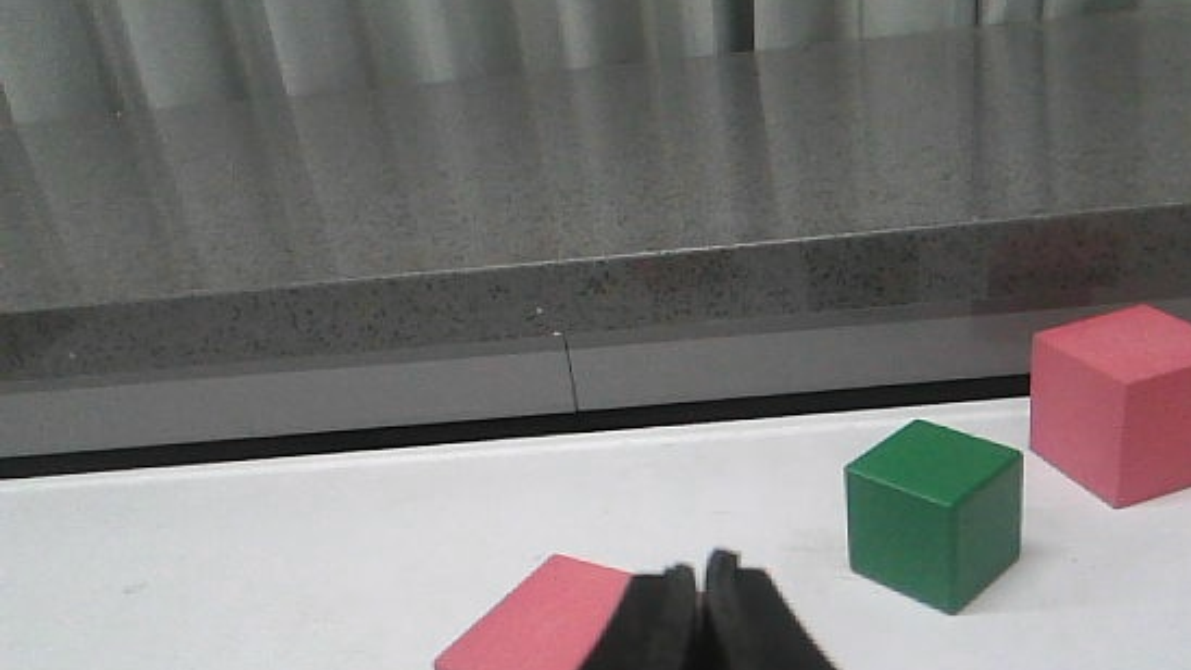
1. What's the actual width across the green cube located at 935,497 in centimetres? A rough figure will do.
about 7 cm
